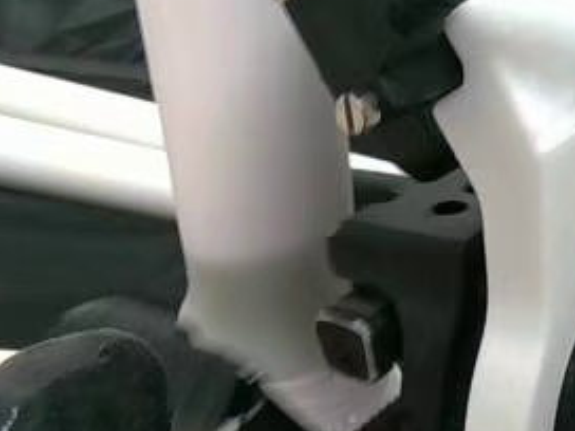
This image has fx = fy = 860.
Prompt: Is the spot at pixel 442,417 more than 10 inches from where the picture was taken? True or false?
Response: False

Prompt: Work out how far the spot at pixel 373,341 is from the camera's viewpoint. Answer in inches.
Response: Close to 5.4 inches.

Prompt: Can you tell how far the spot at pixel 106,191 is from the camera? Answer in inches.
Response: Roughly 13.0 inches from the viewpoint.

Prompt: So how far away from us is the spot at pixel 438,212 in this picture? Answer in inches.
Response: I'd estimate 5.5 inches.

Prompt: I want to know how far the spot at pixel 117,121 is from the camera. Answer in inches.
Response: Close to 13.8 inches.

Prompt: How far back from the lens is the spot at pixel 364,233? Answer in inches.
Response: It's 5.5 inches away.

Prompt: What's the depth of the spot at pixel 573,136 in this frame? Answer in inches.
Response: It's about 4.5 inches away.

